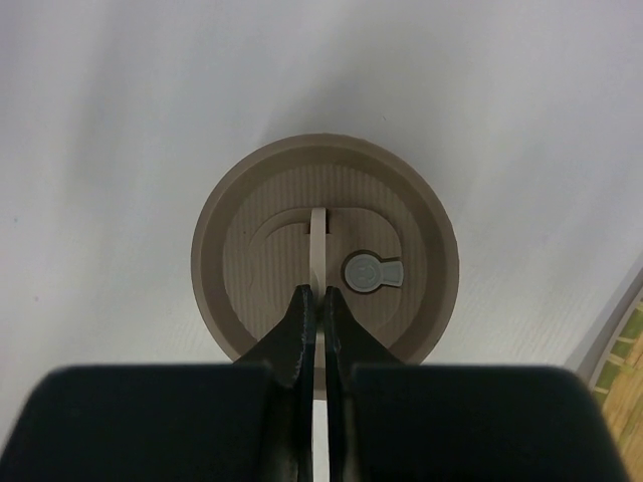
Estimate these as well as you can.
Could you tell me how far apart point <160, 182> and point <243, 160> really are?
95 millimetres
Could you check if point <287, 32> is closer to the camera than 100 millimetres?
no
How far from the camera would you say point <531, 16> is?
195 millimetres
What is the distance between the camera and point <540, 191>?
206 millimetres
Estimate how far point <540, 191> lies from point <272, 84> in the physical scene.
155 millimetres
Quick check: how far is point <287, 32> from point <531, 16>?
126 millimetres
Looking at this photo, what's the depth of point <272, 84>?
219 millimetres
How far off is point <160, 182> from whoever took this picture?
236 millimetres
